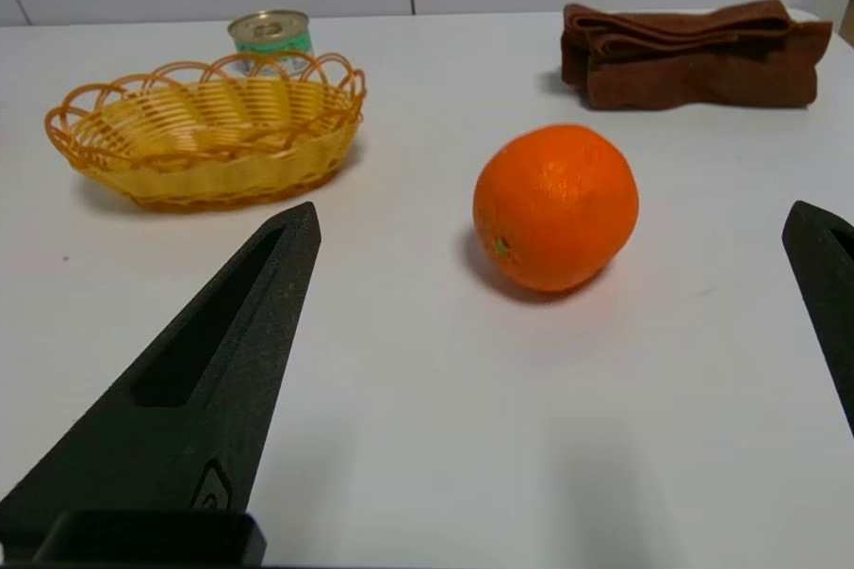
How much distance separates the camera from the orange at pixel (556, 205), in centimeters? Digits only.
25.5

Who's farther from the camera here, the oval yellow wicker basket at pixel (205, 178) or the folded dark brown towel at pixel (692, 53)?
folded dark brown towel

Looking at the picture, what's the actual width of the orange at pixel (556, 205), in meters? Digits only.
0.077

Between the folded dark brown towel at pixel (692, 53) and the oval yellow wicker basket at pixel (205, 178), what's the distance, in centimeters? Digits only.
32.4

